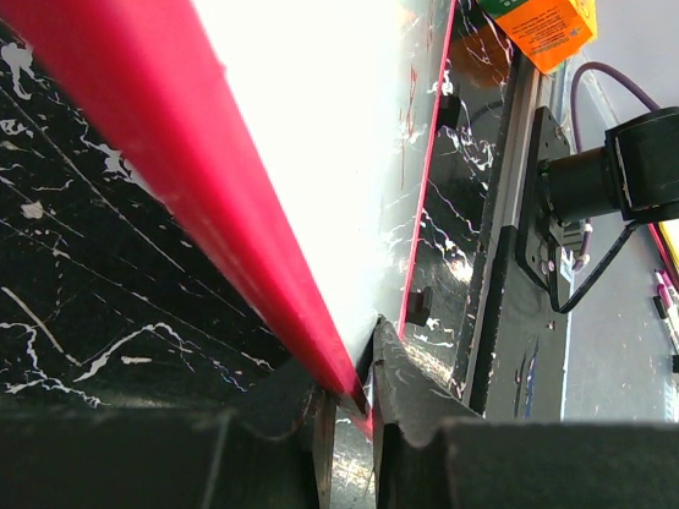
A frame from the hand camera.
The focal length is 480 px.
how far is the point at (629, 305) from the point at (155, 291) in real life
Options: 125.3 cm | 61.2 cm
61.2 cm
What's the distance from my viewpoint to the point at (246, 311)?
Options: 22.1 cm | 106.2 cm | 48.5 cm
22.1 cm
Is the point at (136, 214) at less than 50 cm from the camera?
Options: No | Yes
Yes
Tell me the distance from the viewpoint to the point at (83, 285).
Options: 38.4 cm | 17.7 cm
17.7 cm
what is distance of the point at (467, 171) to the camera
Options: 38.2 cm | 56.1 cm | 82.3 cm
38.2 cm
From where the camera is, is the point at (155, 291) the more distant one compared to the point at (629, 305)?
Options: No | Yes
No
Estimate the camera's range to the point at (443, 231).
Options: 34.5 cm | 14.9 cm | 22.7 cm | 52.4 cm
34.5 cm
